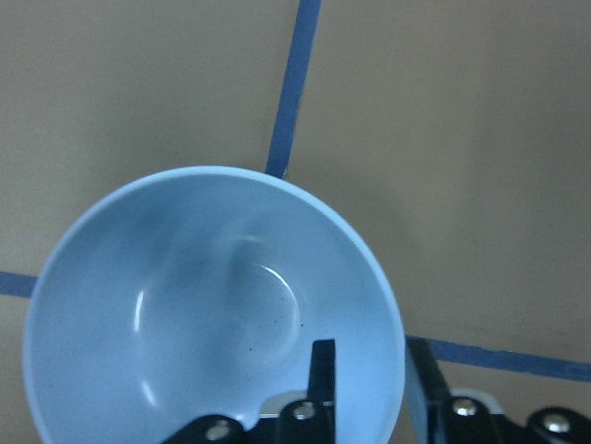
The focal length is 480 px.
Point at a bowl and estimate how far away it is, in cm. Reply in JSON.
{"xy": [207, 310], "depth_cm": 21.2}
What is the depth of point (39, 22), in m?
0.21
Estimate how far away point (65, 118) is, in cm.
21.4
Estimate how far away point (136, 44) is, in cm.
21.7
